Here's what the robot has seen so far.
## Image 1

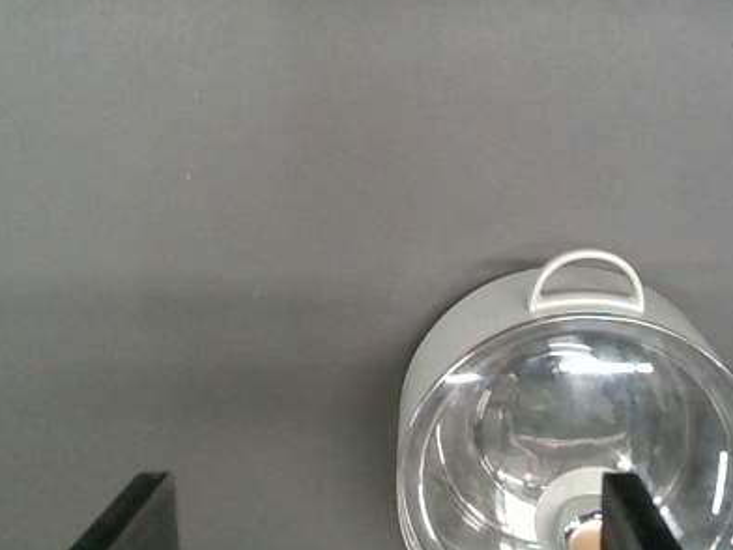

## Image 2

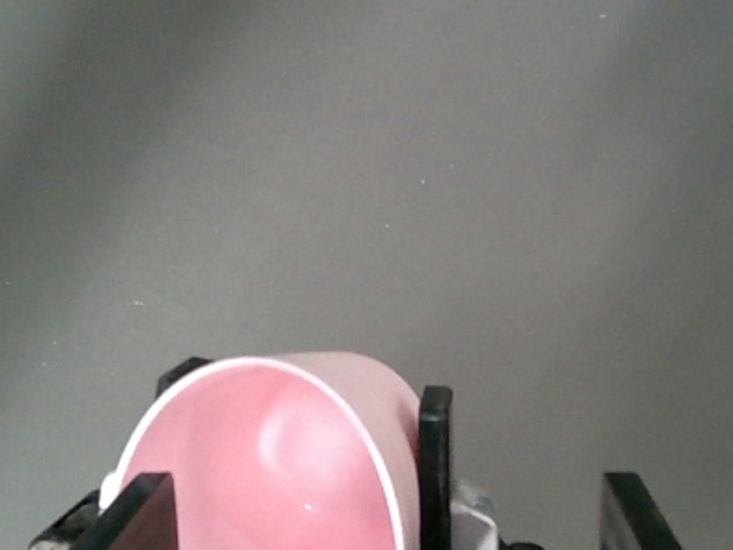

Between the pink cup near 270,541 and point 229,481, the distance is 0.022 m.
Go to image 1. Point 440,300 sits 0.574 m from the camera.
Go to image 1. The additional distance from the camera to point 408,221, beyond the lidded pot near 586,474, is 0.144 m.
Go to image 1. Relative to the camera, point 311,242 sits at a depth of 0.573 m.
